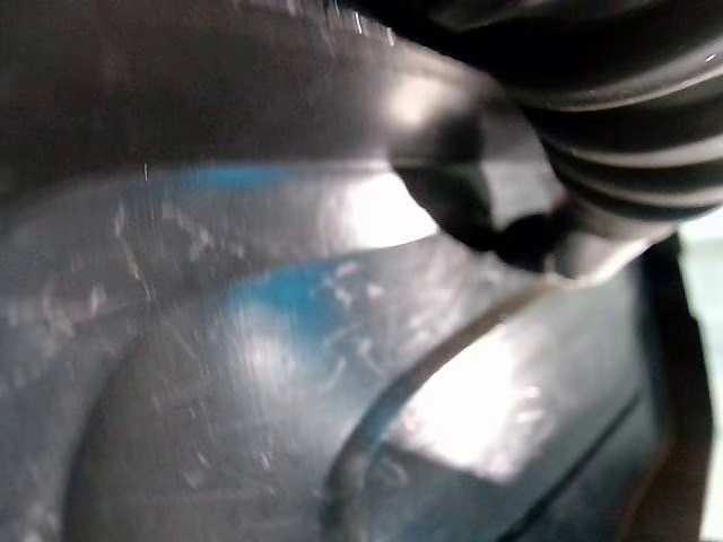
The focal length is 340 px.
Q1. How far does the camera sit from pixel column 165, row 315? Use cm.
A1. about 7.0 cm

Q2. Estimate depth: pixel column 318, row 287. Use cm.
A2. about 8.4 cm

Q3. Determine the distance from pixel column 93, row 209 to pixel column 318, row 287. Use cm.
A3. about 4.5 cm

